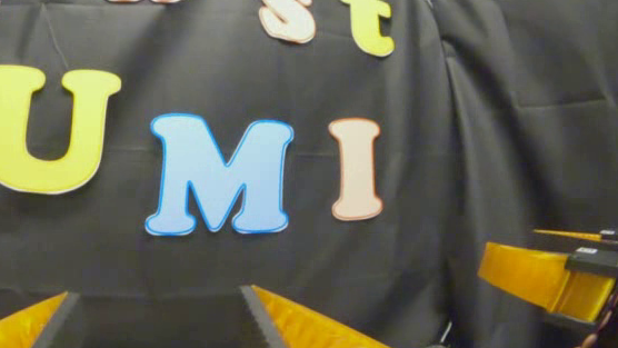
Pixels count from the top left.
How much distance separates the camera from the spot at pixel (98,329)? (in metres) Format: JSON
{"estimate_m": 0.680}
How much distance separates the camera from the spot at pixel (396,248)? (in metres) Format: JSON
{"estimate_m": 0.948}
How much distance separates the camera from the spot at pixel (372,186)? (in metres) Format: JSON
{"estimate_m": 0.982}
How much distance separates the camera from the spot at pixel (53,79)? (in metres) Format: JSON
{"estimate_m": 0.622}
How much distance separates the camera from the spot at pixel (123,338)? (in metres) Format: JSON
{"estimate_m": 0.712}
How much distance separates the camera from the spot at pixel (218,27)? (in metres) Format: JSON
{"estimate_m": 0.828}
